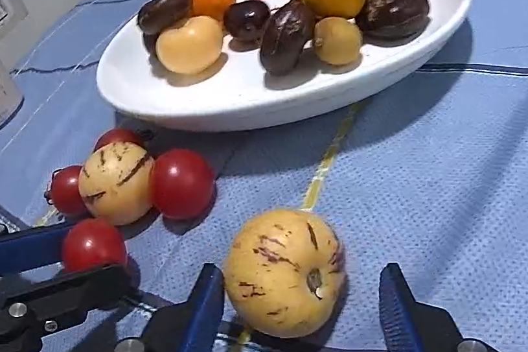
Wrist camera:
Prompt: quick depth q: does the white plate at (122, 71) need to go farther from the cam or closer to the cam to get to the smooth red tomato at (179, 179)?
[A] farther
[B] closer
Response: B

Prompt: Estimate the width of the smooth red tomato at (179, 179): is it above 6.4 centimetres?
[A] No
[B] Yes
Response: A

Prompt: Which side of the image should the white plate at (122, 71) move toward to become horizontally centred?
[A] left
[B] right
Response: B

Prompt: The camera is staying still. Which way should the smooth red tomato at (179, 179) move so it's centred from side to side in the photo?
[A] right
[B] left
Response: A

